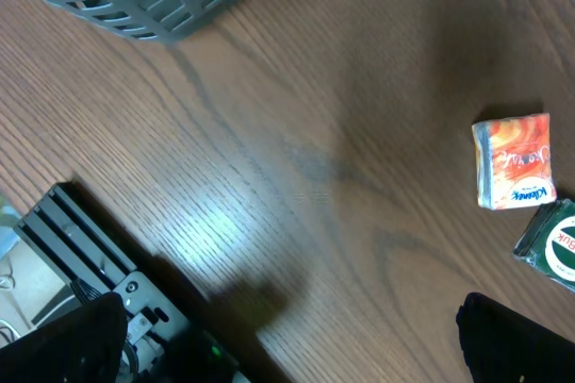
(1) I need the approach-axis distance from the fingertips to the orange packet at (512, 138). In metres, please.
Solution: ~0.192 metres
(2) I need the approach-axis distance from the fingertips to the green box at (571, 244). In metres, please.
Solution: ~0.165 metres
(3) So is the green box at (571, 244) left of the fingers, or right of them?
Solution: right
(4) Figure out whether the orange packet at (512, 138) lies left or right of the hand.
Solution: right
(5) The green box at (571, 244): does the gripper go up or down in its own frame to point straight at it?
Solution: down
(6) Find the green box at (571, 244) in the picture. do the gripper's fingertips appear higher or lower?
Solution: lower
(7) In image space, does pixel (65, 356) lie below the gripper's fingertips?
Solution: yes
